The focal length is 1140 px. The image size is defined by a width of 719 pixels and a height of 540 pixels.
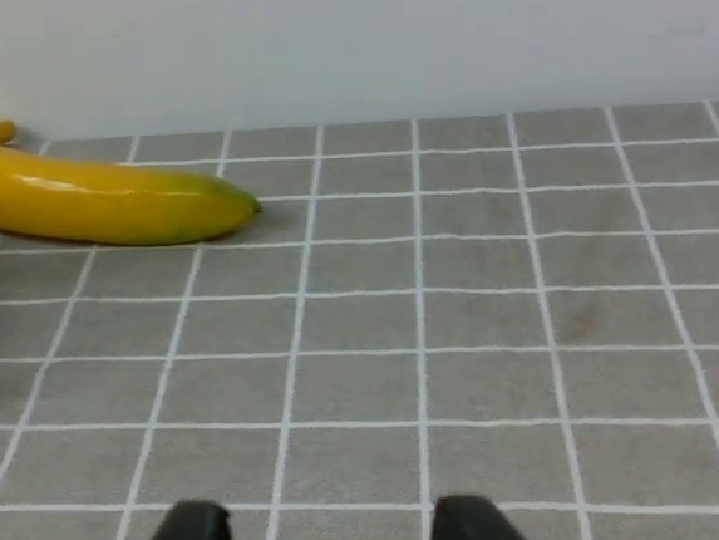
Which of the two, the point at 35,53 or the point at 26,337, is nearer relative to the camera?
the point at 26,337

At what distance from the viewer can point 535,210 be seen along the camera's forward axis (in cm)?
50.6

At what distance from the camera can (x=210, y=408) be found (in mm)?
407

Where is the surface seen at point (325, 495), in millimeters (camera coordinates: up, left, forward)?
(-73, 11, 366)

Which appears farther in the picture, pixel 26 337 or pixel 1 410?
pixel 26 337

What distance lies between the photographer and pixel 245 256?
1.611 feet

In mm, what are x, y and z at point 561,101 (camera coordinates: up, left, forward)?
(86, -103, 591)

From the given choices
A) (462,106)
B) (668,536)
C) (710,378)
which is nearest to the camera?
(668,536)

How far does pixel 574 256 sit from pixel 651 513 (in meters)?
0.145

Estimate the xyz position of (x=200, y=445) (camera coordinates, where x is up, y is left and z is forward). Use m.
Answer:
(-0.061, 0.055, 0.391)

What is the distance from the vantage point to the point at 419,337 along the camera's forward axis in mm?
434

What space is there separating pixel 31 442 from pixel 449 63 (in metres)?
0.292

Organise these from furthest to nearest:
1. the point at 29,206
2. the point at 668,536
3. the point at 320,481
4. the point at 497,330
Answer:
the point at 29,206, the point at 497,330, the point at 320,481, the point at 668,536

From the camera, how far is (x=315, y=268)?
1.572ft

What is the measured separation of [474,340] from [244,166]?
185mm

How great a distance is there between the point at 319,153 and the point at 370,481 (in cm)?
23.5

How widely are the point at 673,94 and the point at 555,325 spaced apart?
0.209 meters

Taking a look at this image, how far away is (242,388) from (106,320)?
0.077 metres

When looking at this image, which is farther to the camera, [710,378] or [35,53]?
[35,53]

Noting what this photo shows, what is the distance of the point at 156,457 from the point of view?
387 millimetres

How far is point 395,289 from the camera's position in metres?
0.462

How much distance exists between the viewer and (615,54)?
57.6 centimetres

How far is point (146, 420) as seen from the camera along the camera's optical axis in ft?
1.324
